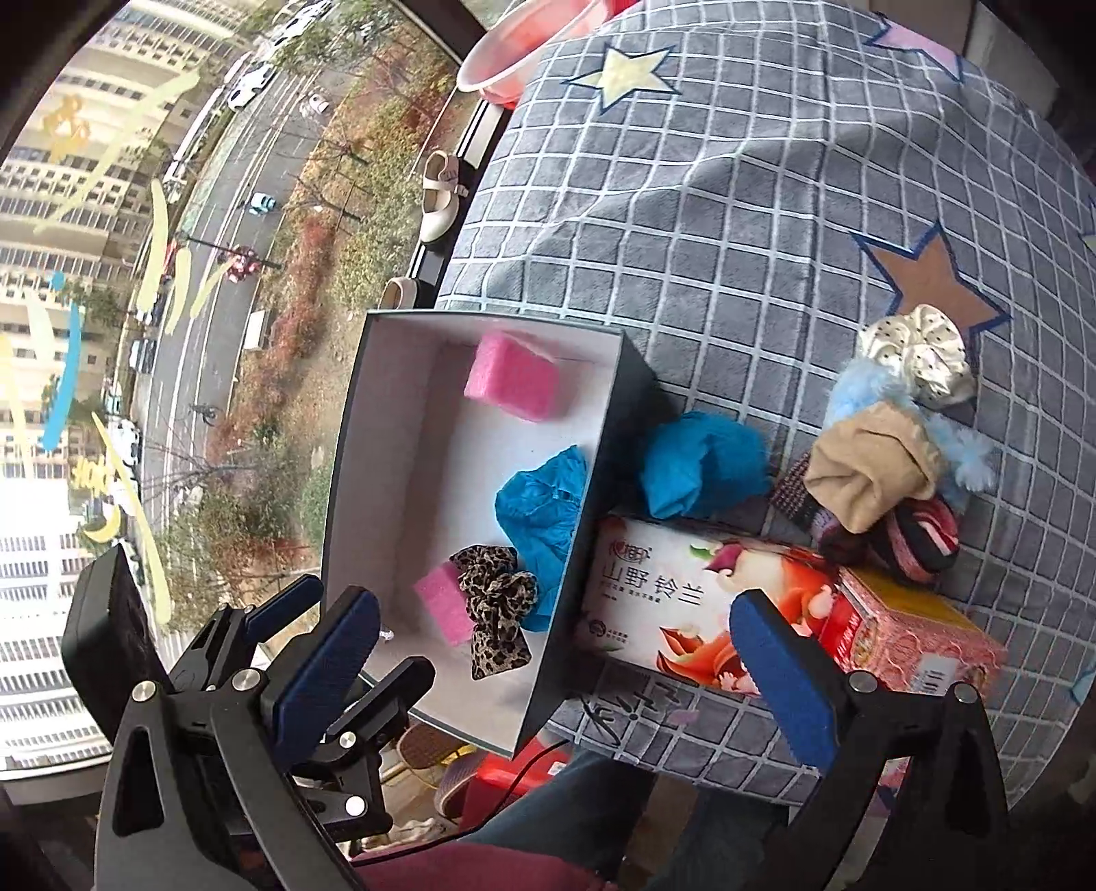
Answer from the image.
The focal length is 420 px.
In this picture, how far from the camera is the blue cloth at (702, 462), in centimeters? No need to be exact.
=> ~22 cm
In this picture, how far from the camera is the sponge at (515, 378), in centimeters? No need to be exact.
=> ~29 cm
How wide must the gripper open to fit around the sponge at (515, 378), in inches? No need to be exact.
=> ~2 in
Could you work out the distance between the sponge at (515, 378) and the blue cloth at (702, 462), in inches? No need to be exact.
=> ~6 in
